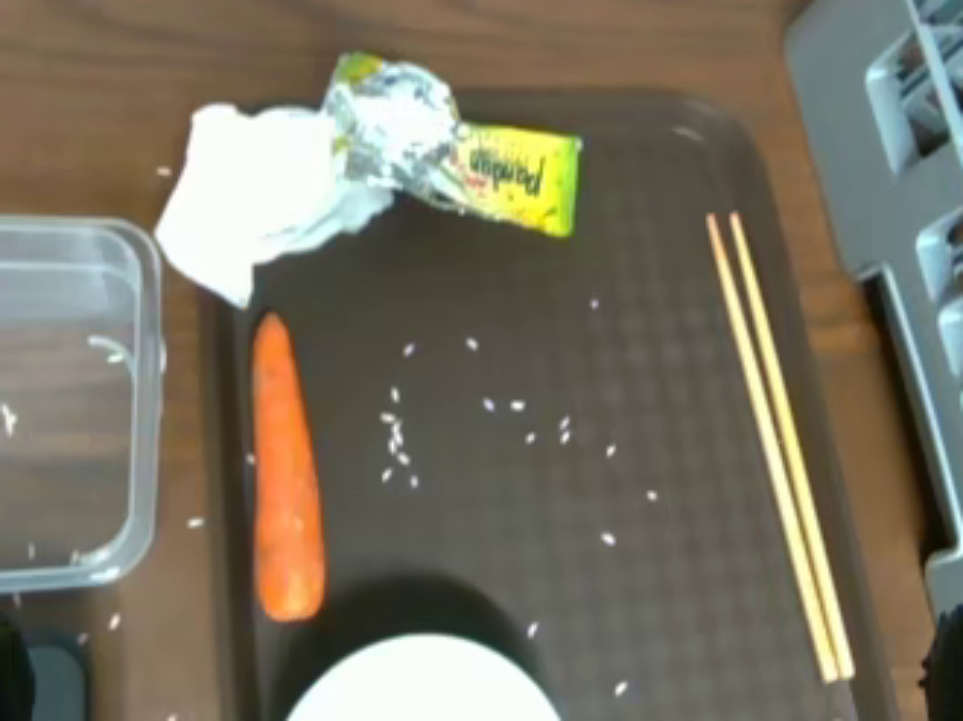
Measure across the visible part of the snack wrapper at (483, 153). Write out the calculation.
Actual size: about 13.6 cm
Endpoints: (326, 105), (577, 182)
Apparent size = sqrt((577 - 326)^2 + (182 - 105)^2) = 263 px
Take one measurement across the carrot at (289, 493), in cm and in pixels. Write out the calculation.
Actual size: about 12.7 cm
Endpoints: (287, 331), (291, 620)
Apparent size = sqrt((291 - 287)^2 + (620 - 331)^2) = 289 px
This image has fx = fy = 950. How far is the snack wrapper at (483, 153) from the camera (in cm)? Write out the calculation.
Depth = focal length * actual size / apparent size = 950 * 13.6 / 263 = 49.1 cm
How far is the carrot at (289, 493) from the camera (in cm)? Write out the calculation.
Depth = focal length * actual size / apparent size = 950 * 12.7 / 289 = 41.7 cm
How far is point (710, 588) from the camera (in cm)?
44.9
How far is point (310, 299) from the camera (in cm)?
45.5
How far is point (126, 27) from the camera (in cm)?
48.8
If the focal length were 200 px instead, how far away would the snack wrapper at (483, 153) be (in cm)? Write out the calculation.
Depth = focal length * actual size / apparent size = 200 * 13.6 / 263 = 10.3 cm
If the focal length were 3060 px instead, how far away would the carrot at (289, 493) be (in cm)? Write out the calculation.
Depth = focal length * actual size / apparent size = 3060 * 12.7 / 289 = 134.5 cm
